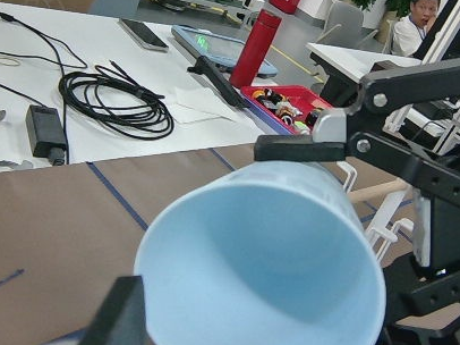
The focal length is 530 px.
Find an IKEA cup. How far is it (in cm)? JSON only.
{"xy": [258, 267], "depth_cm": 25.5}
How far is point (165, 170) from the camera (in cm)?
77.2
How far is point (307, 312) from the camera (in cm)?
23.2
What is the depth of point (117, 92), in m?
1.06
